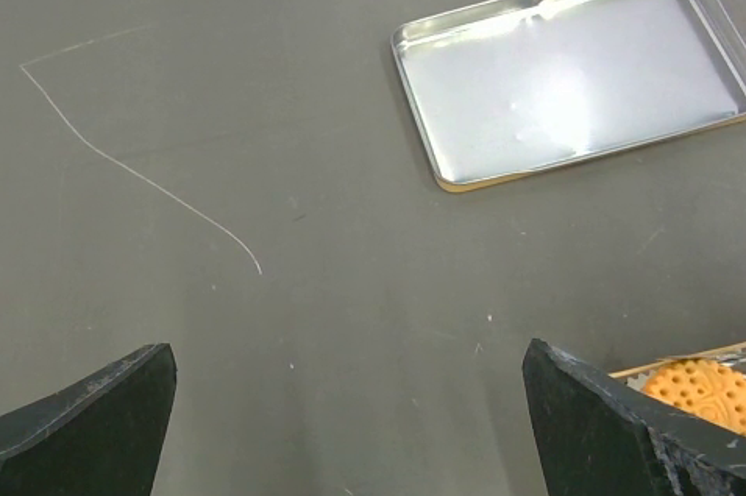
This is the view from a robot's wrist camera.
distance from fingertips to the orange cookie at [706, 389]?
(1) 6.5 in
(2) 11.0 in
1

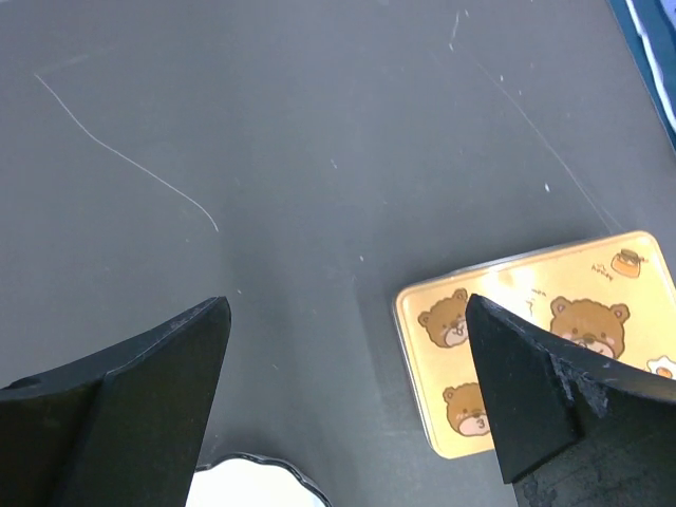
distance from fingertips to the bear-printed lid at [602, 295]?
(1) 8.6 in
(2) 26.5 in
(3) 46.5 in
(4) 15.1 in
1

